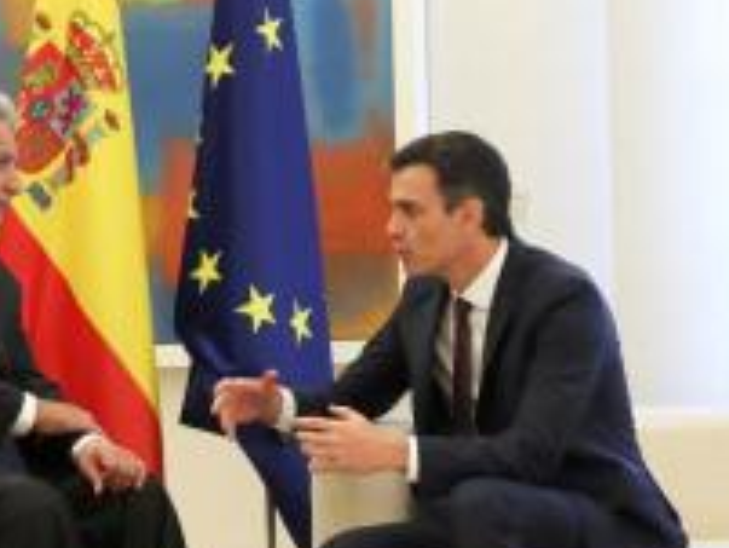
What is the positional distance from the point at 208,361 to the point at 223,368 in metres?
0.04

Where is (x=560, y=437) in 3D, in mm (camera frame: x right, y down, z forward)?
(317, 264, 3494)

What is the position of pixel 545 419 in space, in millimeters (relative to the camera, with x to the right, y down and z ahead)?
(294, 235, 3497)

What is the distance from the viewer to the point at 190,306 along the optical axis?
4447mm

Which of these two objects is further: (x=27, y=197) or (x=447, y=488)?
(x=27, y=197)

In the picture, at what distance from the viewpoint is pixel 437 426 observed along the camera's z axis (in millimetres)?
3777

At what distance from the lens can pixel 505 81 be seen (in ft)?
17.3

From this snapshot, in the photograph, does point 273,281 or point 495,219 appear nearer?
point 495,219

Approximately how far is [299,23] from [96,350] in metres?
1.38

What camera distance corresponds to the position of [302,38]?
217 inches

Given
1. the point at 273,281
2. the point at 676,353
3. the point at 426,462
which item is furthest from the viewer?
the point at 676,353

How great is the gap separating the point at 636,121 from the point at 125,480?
2.20 meters

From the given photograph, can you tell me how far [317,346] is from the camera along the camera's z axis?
4.48m

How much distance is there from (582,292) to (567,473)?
0.99 ft

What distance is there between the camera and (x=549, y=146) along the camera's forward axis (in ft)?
17.1

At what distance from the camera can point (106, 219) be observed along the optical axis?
181 inches

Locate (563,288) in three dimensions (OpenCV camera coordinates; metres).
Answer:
(0.33, 0.02, 3.58)

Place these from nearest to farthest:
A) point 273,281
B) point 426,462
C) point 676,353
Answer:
1. point 426,462
2. point 273,281
3. point 676,353

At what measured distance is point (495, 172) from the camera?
3736mm

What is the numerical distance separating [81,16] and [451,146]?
51.9 inches

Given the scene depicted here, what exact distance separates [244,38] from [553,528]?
5.32 feet

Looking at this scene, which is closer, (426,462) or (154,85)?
(426,462)

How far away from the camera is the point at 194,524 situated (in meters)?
5.60
